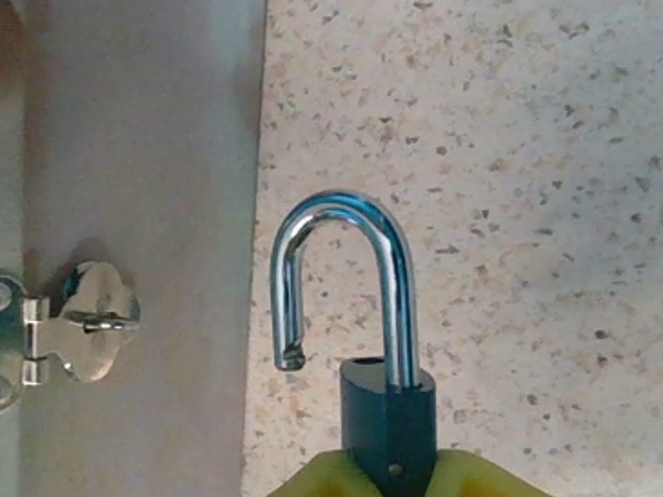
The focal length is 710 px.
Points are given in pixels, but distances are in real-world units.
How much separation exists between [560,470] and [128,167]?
0.363 ft

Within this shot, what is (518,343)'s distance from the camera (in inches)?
6.06

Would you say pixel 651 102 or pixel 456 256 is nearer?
pixel 651 102

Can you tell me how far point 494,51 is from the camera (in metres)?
0.151

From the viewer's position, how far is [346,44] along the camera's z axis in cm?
16.9

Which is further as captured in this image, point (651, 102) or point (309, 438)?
point (309, 438)

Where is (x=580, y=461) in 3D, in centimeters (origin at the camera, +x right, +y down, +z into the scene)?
(5.4, 4.6, 14.9)

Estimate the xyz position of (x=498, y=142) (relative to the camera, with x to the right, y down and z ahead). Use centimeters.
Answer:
(3.7, -2.3, 15.3)

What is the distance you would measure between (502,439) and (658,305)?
4.6cm

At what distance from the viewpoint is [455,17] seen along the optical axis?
155 mm

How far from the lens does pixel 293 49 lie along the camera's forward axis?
17.7 centimetres

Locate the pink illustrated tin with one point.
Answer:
[124, 64]

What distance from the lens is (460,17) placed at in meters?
0.155

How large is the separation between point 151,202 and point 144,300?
0.068 ft

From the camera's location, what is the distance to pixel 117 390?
0.150 metres

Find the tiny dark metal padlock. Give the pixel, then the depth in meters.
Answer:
[387,409], 0.084 meters

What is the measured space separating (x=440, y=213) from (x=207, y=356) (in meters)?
0.066

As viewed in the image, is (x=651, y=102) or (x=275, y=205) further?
(x=275, y=205)

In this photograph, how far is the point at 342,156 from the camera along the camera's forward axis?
0.565ft
